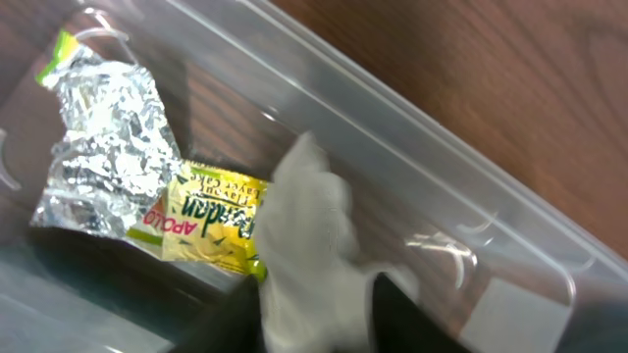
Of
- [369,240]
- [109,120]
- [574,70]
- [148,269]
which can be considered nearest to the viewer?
[109,120]

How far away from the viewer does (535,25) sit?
9.38 inches

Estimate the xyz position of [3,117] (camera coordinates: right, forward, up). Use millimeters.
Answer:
(-164, 165, 31)

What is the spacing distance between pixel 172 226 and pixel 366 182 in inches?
4.64

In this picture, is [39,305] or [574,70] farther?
[574,70]

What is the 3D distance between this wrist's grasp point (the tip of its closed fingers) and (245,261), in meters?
0.09

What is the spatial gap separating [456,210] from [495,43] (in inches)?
4.96

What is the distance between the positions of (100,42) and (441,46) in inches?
8.40

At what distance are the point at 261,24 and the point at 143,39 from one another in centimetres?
6.8

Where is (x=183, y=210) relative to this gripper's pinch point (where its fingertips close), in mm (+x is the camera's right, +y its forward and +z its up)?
(-70, 76, 16)

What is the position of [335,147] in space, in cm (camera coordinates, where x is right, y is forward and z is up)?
(1.2, 20.3, 1.9)

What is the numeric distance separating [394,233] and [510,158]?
107 mm

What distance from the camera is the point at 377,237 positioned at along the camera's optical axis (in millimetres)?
208

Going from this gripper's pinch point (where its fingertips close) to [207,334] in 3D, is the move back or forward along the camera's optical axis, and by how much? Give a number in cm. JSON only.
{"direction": "back", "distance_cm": 3.5}

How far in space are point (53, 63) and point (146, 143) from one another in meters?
0.05

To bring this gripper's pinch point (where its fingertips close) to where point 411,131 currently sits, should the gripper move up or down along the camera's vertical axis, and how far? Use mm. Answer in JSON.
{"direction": "up", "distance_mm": 51}

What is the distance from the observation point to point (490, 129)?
229 millimetres

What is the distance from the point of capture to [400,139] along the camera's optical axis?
131mm

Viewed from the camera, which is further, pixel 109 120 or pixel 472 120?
pixel 472 120

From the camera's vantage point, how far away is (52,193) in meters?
0.15

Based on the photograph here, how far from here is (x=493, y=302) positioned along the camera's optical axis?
0.20 metres

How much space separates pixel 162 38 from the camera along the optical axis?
18.3cm

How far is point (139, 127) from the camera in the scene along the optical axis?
160mm

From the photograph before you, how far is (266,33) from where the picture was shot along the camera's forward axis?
0.20 m

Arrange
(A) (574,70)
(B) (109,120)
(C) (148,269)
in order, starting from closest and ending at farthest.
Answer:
(B) (109,120) → (C) (148,269) → (A) (574,70)

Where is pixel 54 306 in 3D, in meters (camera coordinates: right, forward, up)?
(-0.139, 0.167, -0.069)

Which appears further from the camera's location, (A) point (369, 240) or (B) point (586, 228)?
(B) point (586, 228)
